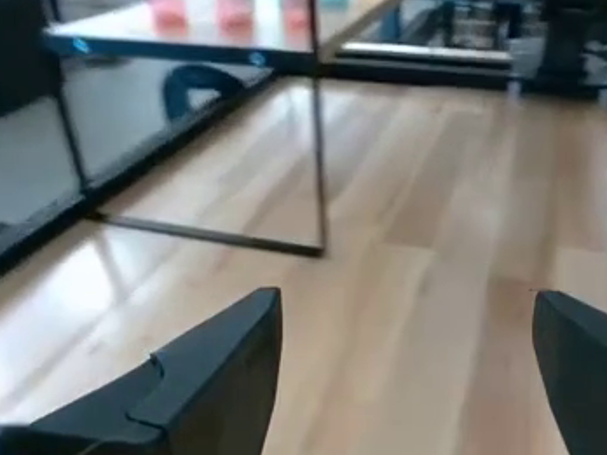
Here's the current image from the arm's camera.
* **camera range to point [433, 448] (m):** 0.262
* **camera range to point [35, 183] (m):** 2.498
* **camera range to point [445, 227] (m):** 0.422
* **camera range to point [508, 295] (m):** 0.350
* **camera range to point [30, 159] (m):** 2.717
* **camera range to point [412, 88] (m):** 0.709
